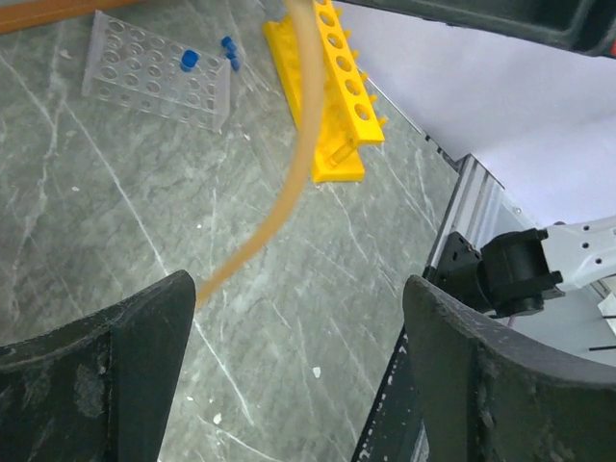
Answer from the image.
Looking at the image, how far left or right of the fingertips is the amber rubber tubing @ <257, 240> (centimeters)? The side offset from the fingertips to the amber rubber tubing @ <257, 240> works out to 5.2 cm left.
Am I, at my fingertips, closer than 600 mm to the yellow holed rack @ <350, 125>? yes
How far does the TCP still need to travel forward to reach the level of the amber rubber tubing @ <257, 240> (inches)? The fingertips would come level with the amber rubber tubing @ <257, 240> after a forward move of 6.9 in.
